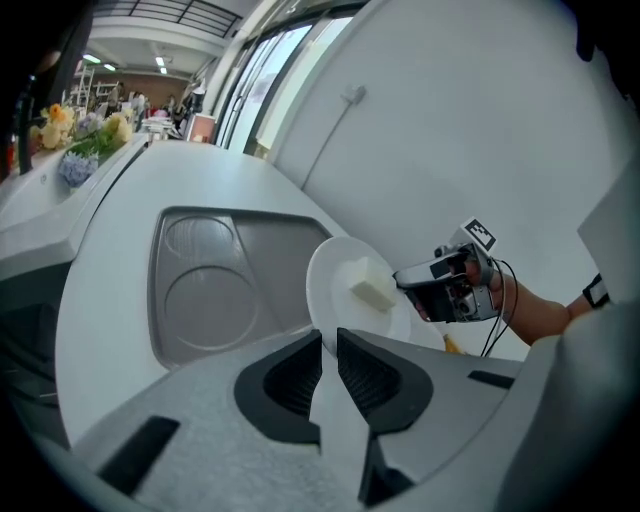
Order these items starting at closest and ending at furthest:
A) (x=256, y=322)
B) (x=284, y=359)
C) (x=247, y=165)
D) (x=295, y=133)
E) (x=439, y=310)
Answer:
(x=284, y=359) < (x=256, y=322) < (x=439, y=310) < (x=247, y=165) < (x=295, y=133)

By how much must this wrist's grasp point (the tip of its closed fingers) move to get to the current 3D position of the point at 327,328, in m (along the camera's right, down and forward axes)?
(-0.003, 0.009, 0.012)

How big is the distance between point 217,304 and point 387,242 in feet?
1.845

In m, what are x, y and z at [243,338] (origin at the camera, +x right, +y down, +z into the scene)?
(-0.075, 0.079, 0.125)

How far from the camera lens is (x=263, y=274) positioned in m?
0.199

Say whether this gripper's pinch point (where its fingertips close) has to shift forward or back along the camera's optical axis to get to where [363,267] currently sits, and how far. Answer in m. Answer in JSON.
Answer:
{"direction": "forward", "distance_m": 0.045}

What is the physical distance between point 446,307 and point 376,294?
0.142 metres

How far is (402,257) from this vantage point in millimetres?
529

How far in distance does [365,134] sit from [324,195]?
323 mm

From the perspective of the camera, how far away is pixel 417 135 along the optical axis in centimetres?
40.5

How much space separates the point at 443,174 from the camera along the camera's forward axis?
39.2 centimetres

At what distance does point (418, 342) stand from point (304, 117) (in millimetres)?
1072

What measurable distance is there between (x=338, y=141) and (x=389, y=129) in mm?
229

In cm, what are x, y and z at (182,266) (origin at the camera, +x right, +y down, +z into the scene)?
(-15.8, 1.2, 13.5)

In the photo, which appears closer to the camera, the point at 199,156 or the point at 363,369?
the point at 363,369

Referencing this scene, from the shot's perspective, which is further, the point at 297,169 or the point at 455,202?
the point at 297,169

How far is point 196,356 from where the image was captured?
0.088 m

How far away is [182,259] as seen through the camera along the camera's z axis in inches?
5.49

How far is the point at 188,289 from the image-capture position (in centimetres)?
12.5

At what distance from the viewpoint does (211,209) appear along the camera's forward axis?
0.692 feet

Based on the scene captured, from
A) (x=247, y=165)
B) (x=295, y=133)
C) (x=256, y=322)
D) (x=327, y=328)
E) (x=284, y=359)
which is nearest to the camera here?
(x=284, y=359)

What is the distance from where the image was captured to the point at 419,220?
472mm

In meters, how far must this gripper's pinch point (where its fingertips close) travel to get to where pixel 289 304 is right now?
0.093

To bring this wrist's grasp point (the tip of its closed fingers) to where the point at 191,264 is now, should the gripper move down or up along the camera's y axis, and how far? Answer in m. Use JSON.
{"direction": "up", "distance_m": 0.043}

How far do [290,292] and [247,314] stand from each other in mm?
68

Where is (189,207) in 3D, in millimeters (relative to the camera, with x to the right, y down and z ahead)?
(-205, -75, 184)

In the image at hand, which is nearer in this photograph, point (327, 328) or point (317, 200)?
point (327, 328)
